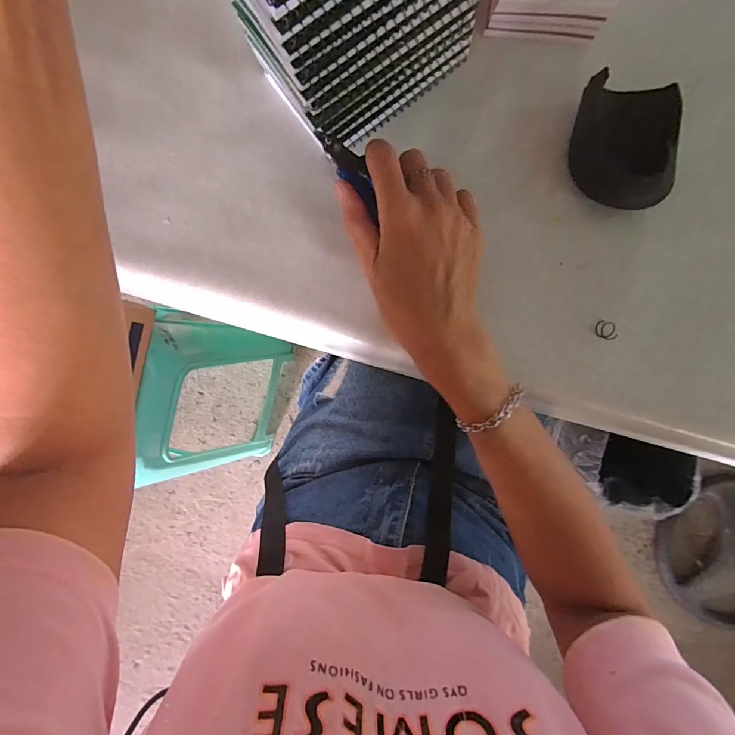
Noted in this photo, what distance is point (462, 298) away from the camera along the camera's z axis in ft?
0.819

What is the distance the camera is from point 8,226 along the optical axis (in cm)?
13.0

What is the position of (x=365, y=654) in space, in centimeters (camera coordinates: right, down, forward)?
(-0.2, 16.9, 23.2)

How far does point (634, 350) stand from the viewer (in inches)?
11.10

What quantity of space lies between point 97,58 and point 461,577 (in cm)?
52.1

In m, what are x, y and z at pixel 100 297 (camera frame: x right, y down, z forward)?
(-0.120, -0.032, 0.172)

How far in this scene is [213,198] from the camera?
303 mm

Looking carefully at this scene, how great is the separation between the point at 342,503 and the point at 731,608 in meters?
1.192

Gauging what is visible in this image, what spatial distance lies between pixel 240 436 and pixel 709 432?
1033 millimetres

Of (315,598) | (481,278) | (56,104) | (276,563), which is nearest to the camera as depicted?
(56,104)

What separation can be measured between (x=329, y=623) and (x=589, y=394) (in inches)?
9.34

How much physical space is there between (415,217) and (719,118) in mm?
246

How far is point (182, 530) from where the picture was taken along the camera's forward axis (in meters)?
1.090

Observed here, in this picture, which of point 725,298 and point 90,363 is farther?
point 725,298

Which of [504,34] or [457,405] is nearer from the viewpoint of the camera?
[457,405]

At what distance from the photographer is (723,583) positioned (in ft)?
3.229

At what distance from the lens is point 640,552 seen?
102.6cm

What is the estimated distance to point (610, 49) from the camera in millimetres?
290

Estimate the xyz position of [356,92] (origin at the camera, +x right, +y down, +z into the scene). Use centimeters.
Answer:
(-0.7, -18.3, 25.5)

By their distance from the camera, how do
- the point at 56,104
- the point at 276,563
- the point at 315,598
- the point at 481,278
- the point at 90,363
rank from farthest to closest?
the point at 276,563, the point at 481,278, the point at 315,598, the point at 90,363, the point at 56,104

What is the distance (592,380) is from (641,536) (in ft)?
3.320

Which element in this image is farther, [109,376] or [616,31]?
[616,31]

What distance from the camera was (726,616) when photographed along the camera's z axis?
991 millimetres
